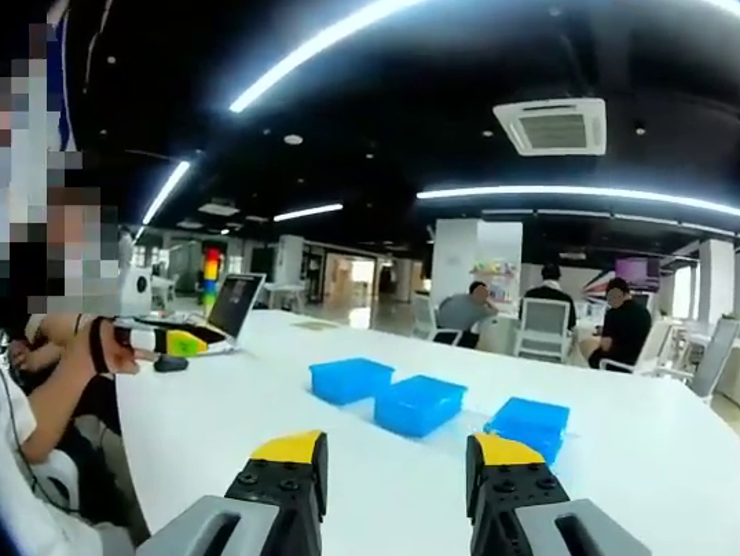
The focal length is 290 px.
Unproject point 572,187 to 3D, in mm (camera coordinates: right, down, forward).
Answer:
(2631, -1263, 3031)

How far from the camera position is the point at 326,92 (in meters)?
2.317

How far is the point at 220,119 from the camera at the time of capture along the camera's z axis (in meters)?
2.652

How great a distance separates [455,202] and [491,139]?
1986 mm

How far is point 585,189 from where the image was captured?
2941 millimetres

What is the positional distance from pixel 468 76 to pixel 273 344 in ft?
7.657

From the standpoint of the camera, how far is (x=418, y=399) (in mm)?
557

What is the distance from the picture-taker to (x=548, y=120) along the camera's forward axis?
1792mm

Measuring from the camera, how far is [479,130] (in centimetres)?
253.8

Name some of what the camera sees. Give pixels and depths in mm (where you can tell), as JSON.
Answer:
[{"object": "laptop", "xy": [233, 307], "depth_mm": 943}, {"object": "bin", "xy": [351, 380]}, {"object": "bench", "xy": [224, 408], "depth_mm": 458}]

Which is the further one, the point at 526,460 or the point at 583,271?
the point at 583,271

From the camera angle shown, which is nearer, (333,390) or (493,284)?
(333,390)

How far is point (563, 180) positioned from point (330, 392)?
3918 mm

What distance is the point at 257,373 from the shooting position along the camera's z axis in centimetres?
67.4

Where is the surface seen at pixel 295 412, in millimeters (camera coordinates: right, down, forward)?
(-145, 248, 492)

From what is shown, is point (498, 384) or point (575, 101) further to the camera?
point (575, 101)

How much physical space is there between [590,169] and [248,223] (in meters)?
5.576

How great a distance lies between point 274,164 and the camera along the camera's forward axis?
3.831 meters
